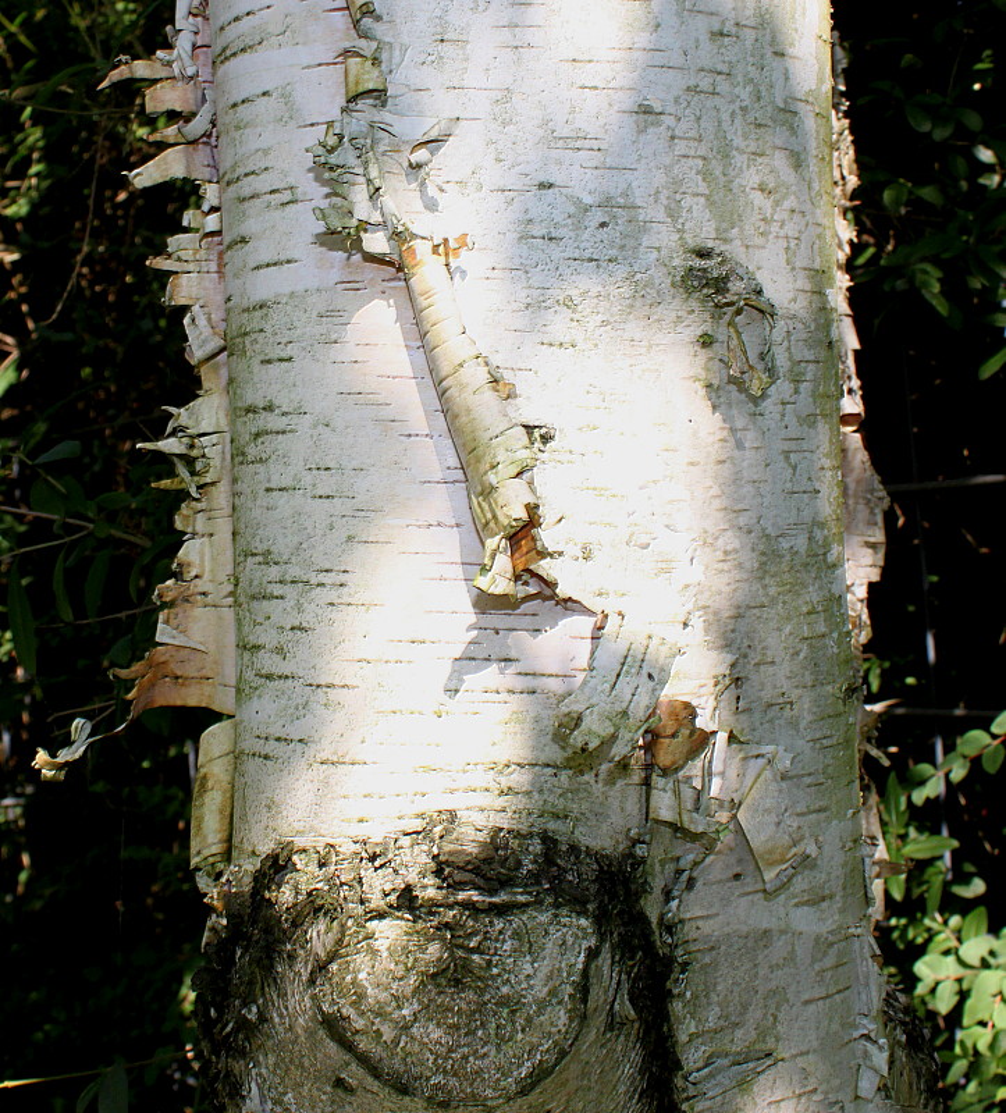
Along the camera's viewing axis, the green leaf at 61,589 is 83.9 cm out.
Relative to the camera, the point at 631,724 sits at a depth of 55.1 cm.
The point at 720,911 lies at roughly 56.1 cm from the camera.
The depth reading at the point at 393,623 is 55.2 cm.
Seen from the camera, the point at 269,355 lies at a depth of 57.3 cm.
